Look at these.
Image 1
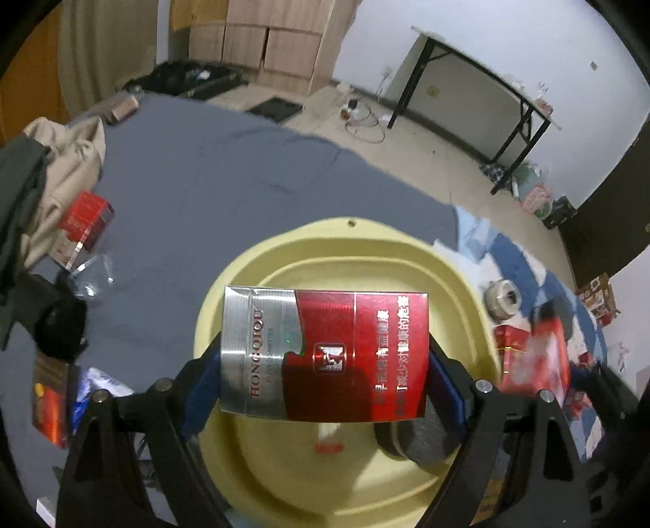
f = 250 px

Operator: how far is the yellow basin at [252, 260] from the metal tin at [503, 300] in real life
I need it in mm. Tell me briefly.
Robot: Around 268 millimetres, point to point.
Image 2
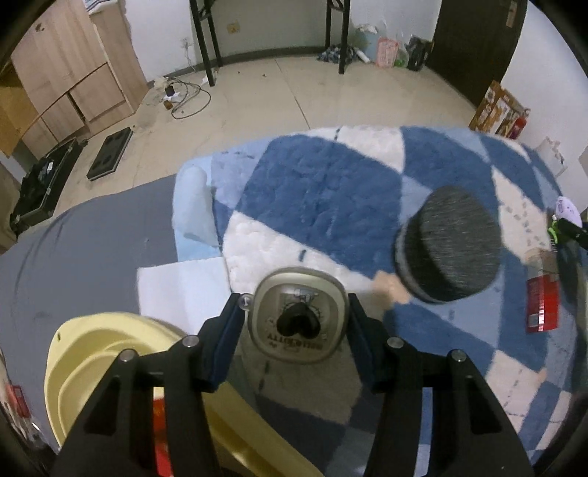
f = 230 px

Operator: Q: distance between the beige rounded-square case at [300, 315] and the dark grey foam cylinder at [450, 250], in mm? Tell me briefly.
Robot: 87 millimetres or so.
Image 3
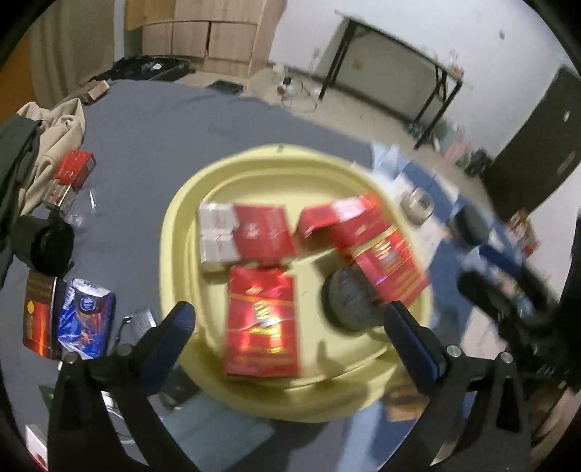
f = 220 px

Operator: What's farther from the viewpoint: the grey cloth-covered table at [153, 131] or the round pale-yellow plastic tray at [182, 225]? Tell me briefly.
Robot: The grey cloth-covered table is the farther one.
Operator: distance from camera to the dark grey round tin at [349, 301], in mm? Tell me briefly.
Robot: Its depth is about 168 millimetres.
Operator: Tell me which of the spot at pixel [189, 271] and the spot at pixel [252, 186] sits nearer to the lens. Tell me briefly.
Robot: Looks like the spot at pixel [189, 271].
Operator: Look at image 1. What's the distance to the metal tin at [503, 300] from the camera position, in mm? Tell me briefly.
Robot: It's roughly 230 millimetres from the lens.
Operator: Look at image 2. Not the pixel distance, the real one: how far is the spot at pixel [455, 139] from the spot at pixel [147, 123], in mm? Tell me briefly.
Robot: About 1411 millimetres apart.
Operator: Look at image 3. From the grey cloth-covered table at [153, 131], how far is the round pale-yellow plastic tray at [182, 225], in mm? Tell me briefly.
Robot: Somewhere around 190 millimetres.
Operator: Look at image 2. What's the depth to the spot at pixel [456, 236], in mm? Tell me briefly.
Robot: 103 millimetres, roughly.
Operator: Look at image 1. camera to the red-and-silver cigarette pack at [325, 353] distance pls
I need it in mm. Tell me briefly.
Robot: About 88 millimetres from the camera.
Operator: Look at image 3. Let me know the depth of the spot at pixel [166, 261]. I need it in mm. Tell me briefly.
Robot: It's roughly 155 millimetres from the lens.
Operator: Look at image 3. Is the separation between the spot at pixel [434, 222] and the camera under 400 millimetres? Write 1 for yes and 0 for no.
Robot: 1
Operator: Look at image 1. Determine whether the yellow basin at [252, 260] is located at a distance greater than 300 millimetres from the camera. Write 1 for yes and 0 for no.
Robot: 0
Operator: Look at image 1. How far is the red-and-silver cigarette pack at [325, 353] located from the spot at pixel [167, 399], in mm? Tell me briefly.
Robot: ~59 millimetres
